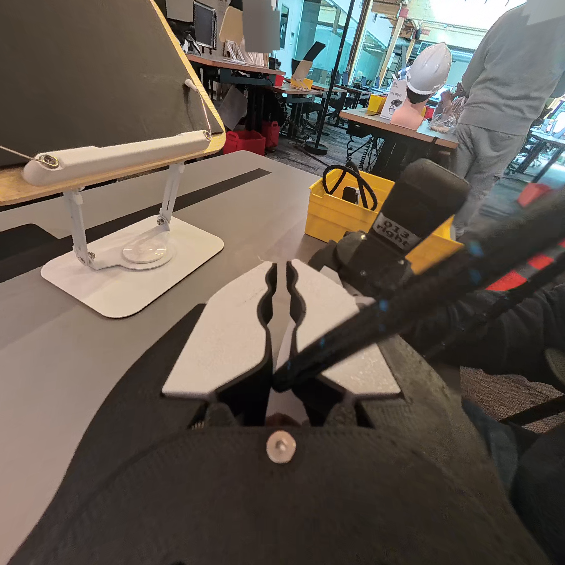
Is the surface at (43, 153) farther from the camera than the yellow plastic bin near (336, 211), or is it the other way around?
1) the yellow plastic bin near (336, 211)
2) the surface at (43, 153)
1)
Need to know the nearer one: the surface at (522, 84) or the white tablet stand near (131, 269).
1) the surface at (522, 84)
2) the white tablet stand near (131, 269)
2)
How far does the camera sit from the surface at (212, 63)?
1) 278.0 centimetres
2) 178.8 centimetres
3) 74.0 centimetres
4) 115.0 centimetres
2)
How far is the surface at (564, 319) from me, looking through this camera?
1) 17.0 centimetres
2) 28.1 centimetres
2)
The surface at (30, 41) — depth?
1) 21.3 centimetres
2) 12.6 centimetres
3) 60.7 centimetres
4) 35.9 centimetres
1)
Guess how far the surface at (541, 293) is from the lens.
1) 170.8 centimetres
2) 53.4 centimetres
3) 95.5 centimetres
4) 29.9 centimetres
4)
